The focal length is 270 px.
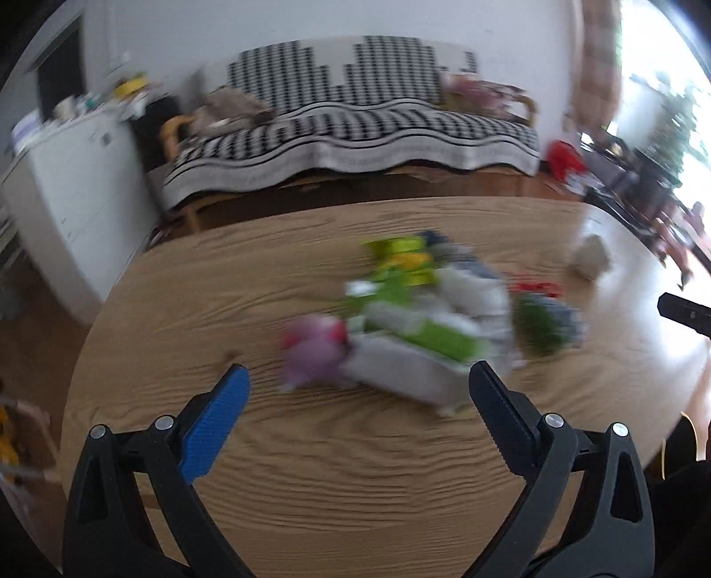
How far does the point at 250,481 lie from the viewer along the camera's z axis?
0.575ft

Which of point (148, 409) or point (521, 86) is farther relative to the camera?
point (521, 86)

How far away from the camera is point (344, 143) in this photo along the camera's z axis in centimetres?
88.5

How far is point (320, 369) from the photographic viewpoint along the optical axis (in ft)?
0.726

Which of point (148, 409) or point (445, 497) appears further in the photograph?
point (148, 409)

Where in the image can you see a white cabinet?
(76, 178)

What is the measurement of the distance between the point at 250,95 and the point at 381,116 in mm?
715

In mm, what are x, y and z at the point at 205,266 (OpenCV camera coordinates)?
(-235, -34, 379)

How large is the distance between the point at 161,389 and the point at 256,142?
0.914 m

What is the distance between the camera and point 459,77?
1.123m

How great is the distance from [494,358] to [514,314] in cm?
9.5

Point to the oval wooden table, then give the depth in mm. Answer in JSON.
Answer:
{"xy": [310, 466], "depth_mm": 189}

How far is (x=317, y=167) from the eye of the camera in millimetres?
917

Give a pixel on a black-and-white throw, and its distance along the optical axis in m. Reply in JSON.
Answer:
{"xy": [355, 133], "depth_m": 0.885}

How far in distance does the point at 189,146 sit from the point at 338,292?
1054mm

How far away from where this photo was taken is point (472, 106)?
1.087m

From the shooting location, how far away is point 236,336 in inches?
11.29

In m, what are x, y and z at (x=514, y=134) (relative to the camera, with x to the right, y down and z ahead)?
(0.707, -0.685, 0.929)

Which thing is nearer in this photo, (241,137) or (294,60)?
(241,137)

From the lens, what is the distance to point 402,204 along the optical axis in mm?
472
